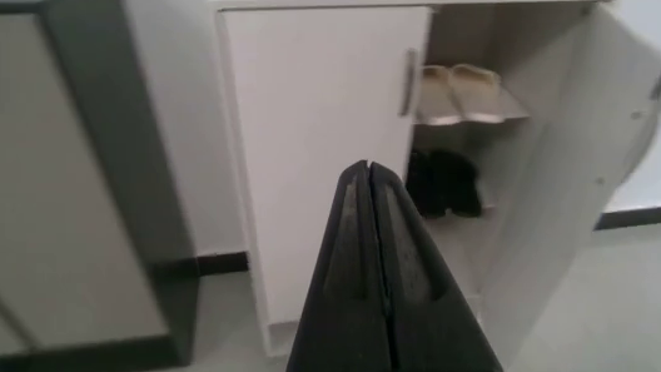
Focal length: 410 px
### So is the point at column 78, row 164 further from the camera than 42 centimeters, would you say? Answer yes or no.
yes

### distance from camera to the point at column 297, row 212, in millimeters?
around 658 millimeters

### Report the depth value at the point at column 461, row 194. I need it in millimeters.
around 800 millimeters

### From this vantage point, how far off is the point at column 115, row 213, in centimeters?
around 61.1 centimeters

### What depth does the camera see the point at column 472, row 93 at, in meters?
around 0.701 meters

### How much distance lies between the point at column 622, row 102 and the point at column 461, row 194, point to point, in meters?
around 0.336 meters

